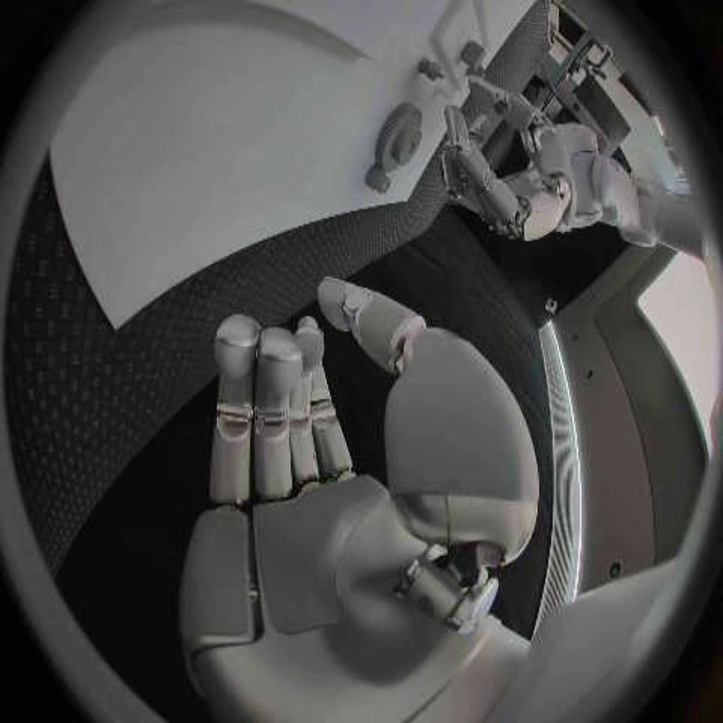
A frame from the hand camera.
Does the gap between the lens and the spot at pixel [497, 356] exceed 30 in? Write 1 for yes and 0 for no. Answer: 1
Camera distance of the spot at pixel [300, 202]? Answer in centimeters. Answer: Approximately 14.1 cm.
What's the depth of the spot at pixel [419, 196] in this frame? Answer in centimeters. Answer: Maybe 36.2 cm.
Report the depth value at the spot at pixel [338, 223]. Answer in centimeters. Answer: 21.9 cm or so.
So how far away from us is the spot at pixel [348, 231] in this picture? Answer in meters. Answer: It's about 0.249 m away.
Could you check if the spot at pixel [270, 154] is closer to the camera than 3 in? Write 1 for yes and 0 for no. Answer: 0
